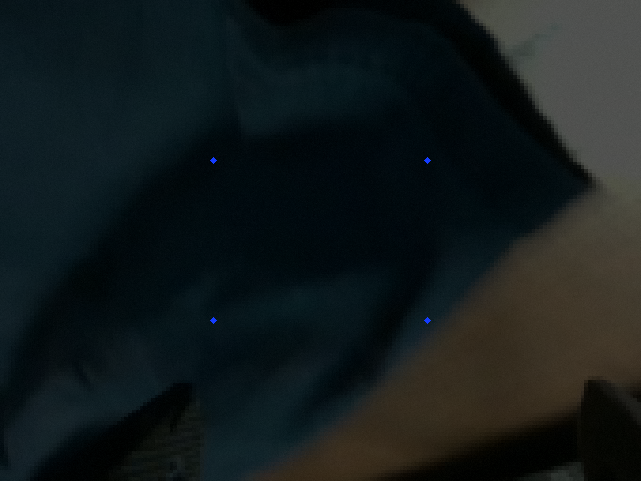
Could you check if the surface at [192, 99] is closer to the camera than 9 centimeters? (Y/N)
N
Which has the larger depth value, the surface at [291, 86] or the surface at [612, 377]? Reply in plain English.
My answer is the surface at [612, 377].
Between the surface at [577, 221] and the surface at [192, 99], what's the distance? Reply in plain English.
About 9.7 centimeters, straight-line.
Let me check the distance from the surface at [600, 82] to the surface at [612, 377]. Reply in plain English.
They're about 12.0 centimeters apart.
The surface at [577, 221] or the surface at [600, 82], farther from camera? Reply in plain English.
The surface at [577, 221] is the farther one.
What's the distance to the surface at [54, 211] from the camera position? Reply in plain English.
Maybe 16.4 centimeters.
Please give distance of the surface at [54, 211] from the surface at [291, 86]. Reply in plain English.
It comes to 10.3 centimeters.
